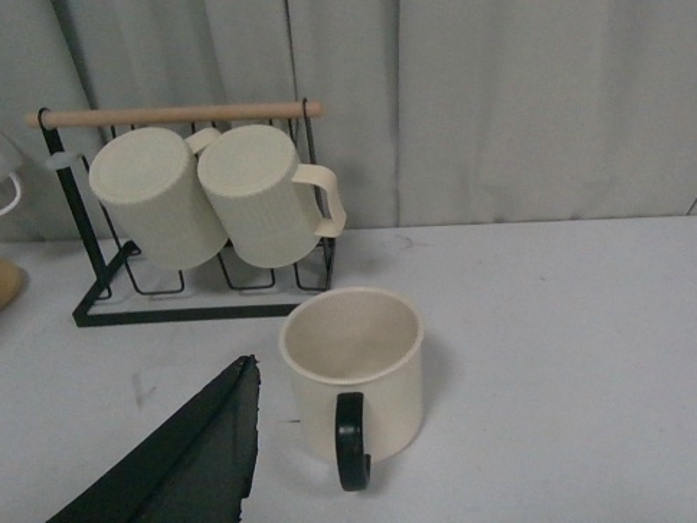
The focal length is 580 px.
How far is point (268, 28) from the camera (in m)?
0.495
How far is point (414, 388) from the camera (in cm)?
37.3
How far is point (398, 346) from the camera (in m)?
0.425
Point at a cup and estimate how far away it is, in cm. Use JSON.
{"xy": [352, 342], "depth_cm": 44.1}
